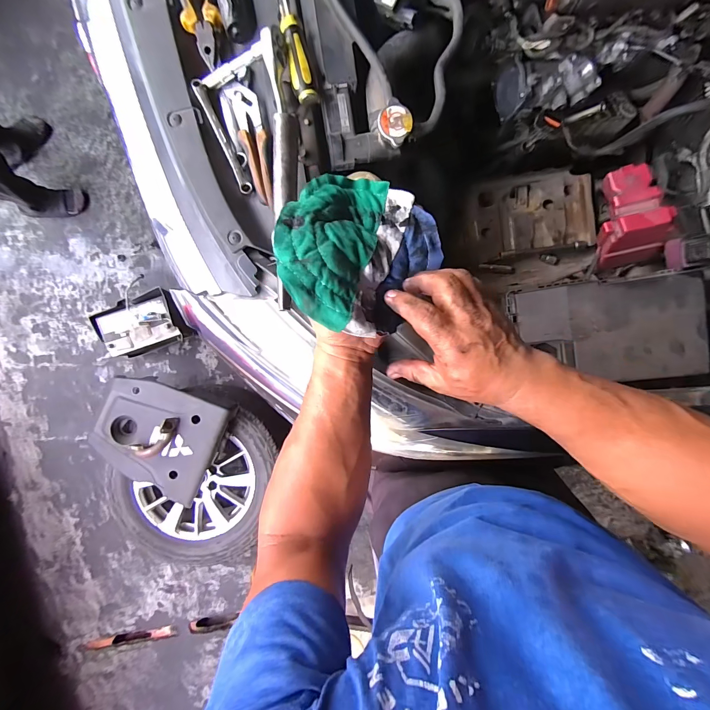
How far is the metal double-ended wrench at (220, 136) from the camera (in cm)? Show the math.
Opposite edges: (195, 80), (249, 194)
True size parallel to the image plane: about 18.2 cm
Size in pixels = sqrt((249 - 195)^2 + (194 - 80)^2) = 126 px
Focal length: about 330 px
Depth = focal length * true size / size in pixels = 330 * 18.2 / 126 = 47.7 cm
